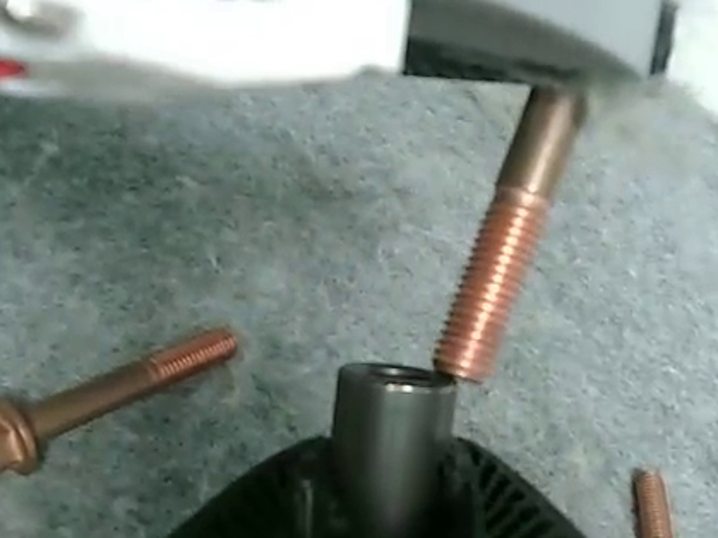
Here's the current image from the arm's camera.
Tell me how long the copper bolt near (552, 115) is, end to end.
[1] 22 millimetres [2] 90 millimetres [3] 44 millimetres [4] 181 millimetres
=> 3
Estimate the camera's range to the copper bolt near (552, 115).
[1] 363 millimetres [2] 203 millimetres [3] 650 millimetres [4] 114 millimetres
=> 4
